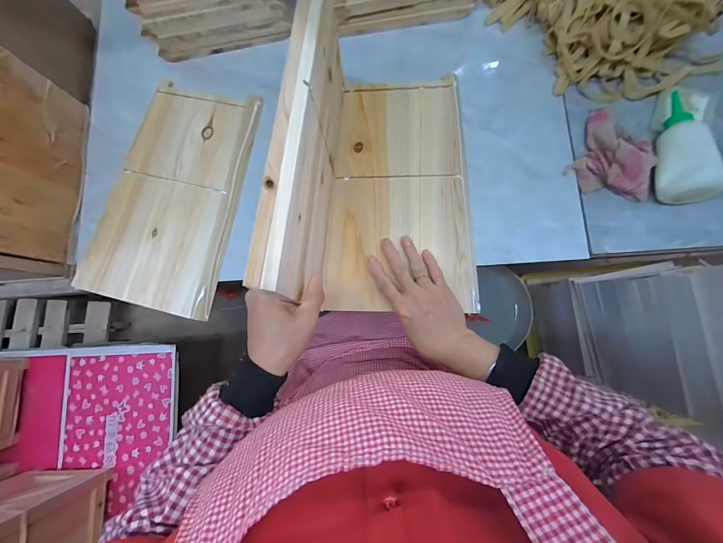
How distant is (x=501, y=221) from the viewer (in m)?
0.46

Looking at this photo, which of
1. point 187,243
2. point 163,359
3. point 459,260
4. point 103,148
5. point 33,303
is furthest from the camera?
point 33,303

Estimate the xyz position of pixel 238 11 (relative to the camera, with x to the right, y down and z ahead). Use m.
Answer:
(-0.194, -0.411, 0.485)

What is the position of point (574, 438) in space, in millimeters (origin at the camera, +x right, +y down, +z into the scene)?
(215, 168, 309)

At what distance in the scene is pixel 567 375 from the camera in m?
0.33

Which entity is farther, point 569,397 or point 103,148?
point 103,148

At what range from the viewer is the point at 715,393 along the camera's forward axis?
0.36 meters

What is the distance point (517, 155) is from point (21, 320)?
1725 millimetres

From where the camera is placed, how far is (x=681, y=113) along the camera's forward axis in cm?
43.0

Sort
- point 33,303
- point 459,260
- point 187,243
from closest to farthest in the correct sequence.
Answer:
point 459,260
point 187,243
point 33,303

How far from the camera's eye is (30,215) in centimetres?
45.5

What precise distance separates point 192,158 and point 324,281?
0.30 metres

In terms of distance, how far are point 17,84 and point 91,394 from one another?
673mm

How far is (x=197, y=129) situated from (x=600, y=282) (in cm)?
73.4

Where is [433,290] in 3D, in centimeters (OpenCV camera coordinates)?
(9.5, 2.4, 40.5)

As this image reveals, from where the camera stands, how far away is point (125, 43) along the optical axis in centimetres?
55.9

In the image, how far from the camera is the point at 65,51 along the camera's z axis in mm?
532

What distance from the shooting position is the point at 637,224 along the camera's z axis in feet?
1.41

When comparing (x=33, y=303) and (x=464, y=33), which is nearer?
(x=464, y=33)

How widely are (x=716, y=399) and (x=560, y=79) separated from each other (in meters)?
0.47

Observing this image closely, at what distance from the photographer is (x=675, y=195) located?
1.380 feet

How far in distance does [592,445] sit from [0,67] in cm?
87.4

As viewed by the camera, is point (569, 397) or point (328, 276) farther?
point (328, 276)
